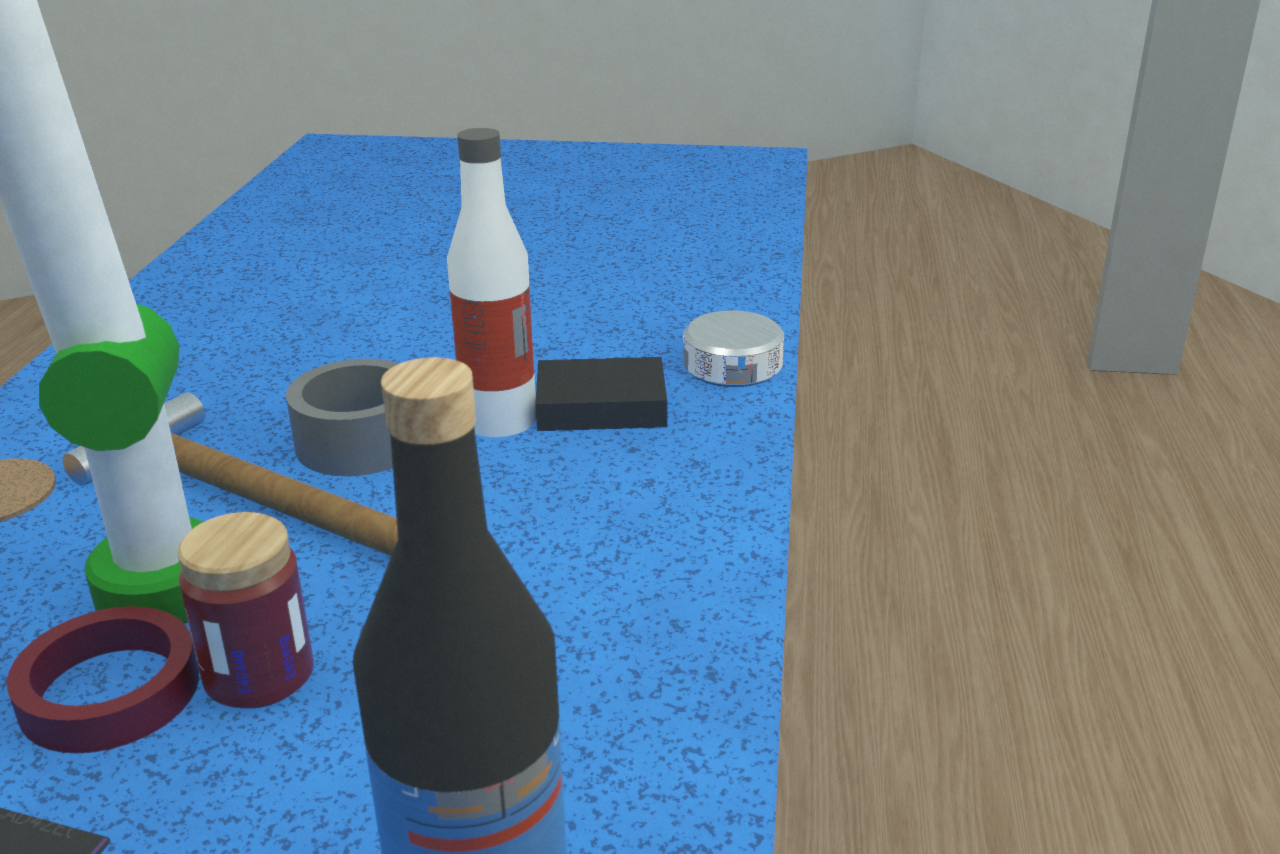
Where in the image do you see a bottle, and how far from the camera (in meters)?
(491, 293), 0.938 meters

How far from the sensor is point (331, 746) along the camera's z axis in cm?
70.2

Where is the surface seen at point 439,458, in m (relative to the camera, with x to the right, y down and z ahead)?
(-0.067, 0.010, 0.426)

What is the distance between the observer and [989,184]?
373.5cm

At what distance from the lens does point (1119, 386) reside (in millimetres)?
2632

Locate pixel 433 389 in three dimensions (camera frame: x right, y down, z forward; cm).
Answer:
(-6.8, -1.2, 42.0)

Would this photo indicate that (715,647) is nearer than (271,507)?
Yes

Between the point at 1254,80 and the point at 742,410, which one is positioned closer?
the point at 742,410

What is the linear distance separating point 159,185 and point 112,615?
2595 mm

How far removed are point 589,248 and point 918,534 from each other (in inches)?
41.37

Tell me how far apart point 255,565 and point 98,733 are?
0.13 metres

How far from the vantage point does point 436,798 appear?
0.47 metres

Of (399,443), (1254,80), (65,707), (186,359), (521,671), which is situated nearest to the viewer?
(399,443)

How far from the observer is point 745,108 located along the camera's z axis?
3754 mm

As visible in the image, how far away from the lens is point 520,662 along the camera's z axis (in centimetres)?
46.1

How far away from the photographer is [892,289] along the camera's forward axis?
3076mm

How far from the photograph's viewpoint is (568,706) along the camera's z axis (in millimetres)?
728

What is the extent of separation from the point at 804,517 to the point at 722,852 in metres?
1.60
